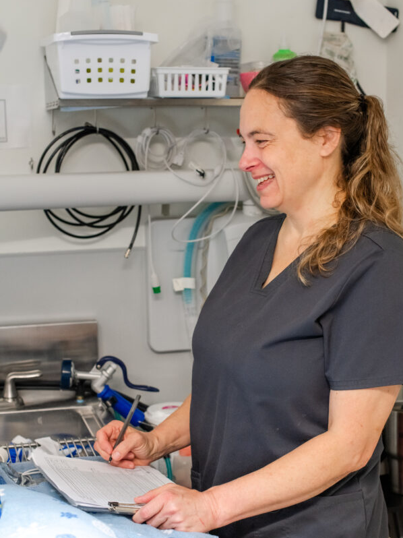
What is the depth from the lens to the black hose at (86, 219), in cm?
197.5
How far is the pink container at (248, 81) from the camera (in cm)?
179.3
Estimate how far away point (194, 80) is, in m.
1.73
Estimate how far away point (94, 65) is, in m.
1.64
